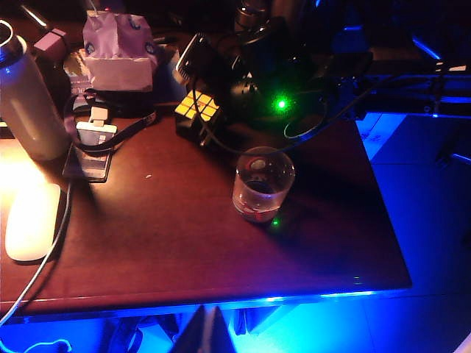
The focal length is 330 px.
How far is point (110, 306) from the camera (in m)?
0.423
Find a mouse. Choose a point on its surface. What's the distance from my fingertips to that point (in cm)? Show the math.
Where the fingertips would meet: pixel (209, 311), depth ≈ 9.5 cm
Mouse: pixel (30, 229), depth ≈ 44.2 cm
Ahead = object depth - fingertip depth = 44.2 - 9.5 = 34.7 cm
Right of the fingertips ≈ -26.9 cm
Down from the fingertips ≈ 3.1 cm
Total distance = √(ahead² + right² + down²) = √(34.7² + (-26.9)² + 3.1²) = 44.0 cm
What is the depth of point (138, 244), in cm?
46.4
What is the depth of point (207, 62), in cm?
44.5
